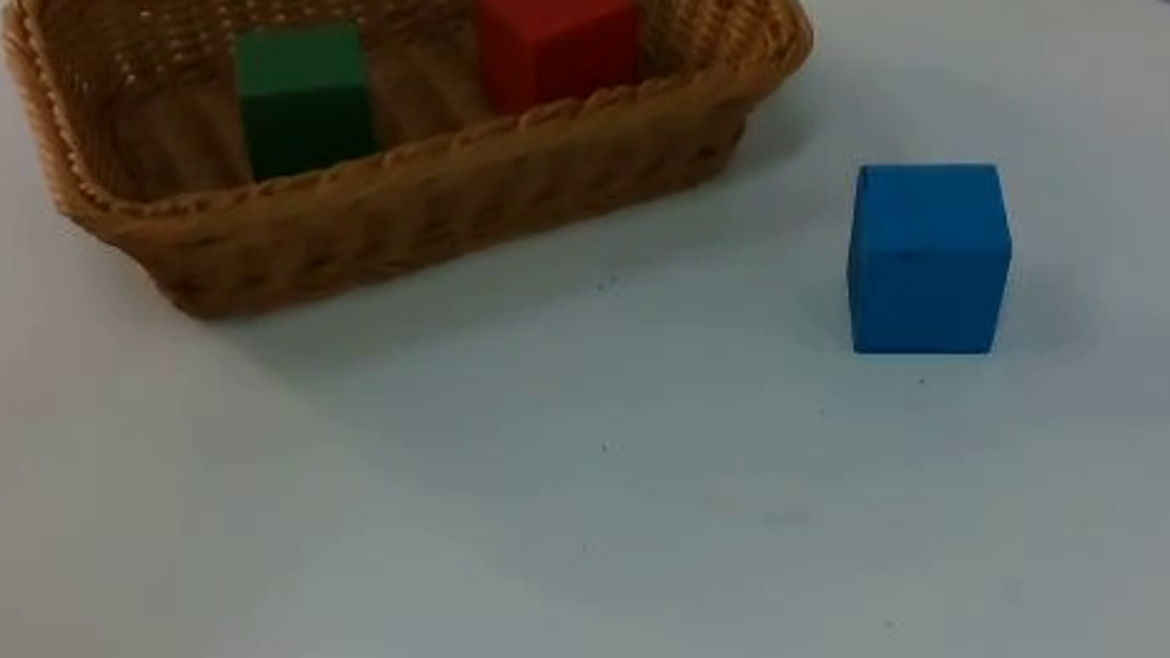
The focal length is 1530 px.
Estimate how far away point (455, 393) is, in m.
0.559
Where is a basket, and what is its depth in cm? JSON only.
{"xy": [116, 43], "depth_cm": 65.1}
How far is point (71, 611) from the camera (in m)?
0.498
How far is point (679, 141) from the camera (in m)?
0.599
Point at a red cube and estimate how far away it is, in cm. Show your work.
Location: (558, 26)
Opposite edges: (480, 48), (636, 11)
Apparent size = √((636 − 480)² + (48 − 11)²) = 160 px
Physical size ≈ 6.7 cm
Distance from the camera = focal length × physical size / apparent size = 1530 × 6.7 / 160 = 64.1 cm
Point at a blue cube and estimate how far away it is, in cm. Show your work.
Location: (930, 239)
Opposite edges: (930, 167), (930, 352)
Apparent size = 352 − 167 = 185 px
Physical size ≈ 6.6 cm
Distance from the camera = focal length × physical size / apparent size = 1530 × 6.6 / 185 = 54.6 cm
